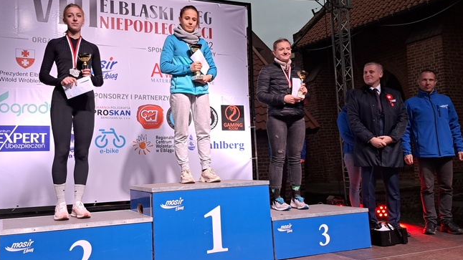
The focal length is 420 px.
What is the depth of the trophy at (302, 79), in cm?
410.3
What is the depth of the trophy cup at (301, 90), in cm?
410.3
